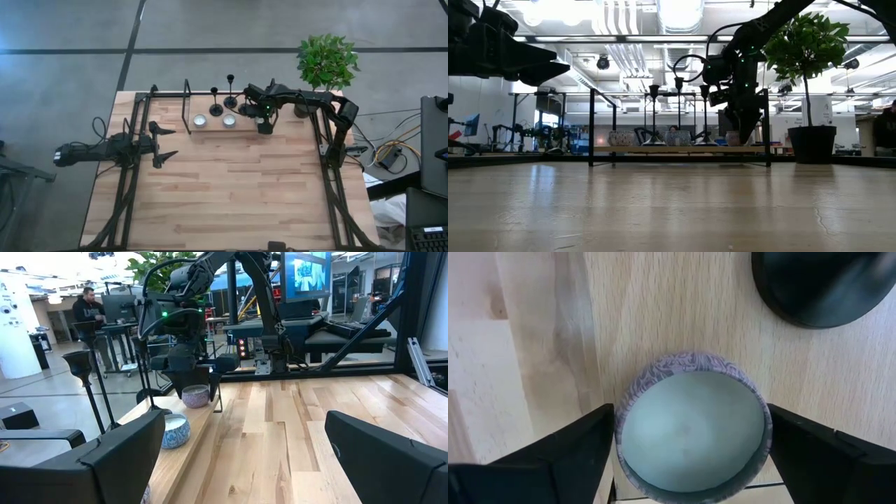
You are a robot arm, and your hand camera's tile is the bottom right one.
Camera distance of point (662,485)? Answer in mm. 101
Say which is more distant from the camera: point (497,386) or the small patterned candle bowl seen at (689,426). point (497,386)
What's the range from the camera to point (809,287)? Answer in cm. 9.6
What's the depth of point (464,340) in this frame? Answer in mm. 145
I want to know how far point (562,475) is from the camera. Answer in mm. 64
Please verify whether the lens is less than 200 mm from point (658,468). Yes.
